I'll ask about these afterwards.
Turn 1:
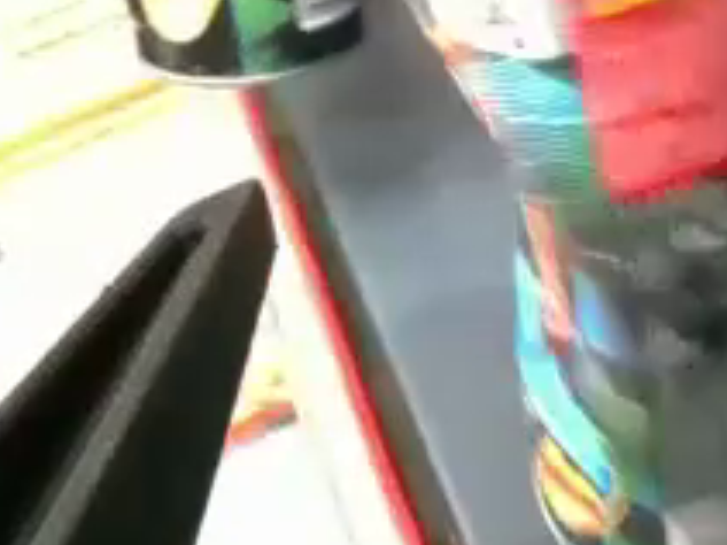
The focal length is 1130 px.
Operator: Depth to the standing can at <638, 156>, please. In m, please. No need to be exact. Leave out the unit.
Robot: 0.15
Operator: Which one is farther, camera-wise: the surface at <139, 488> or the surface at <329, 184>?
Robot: surface at <329, 184>
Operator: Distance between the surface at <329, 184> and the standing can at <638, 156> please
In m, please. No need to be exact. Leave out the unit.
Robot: 0.24
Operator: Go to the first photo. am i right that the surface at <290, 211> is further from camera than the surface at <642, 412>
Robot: yes
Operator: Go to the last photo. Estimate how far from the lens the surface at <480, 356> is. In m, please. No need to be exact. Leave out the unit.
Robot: 0.33
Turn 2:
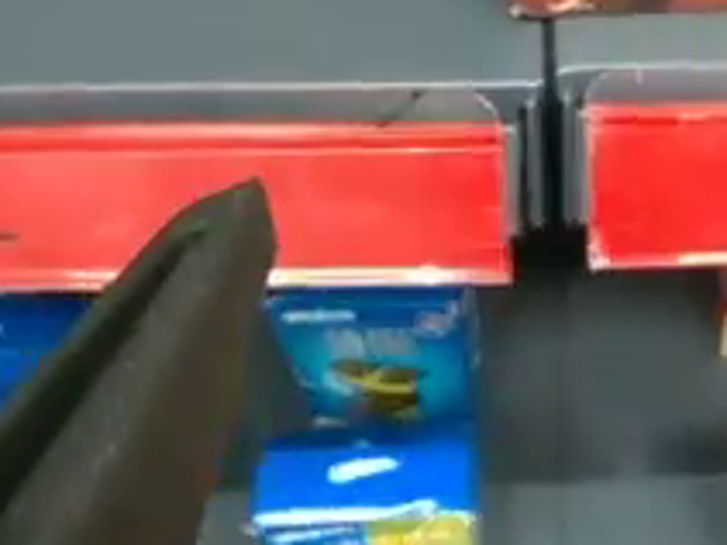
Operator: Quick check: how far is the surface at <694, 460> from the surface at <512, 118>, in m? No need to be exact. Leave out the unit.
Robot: 0.42
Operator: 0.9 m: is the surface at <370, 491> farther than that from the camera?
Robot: no
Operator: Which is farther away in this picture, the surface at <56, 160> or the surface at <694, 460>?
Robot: surface at <694, 460>
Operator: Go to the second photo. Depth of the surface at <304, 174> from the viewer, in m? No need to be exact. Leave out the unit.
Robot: 0.28
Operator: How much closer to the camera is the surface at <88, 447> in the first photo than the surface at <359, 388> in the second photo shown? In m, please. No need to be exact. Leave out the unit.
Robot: 0.53
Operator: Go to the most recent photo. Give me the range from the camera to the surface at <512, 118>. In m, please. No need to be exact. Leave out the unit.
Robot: 0.27
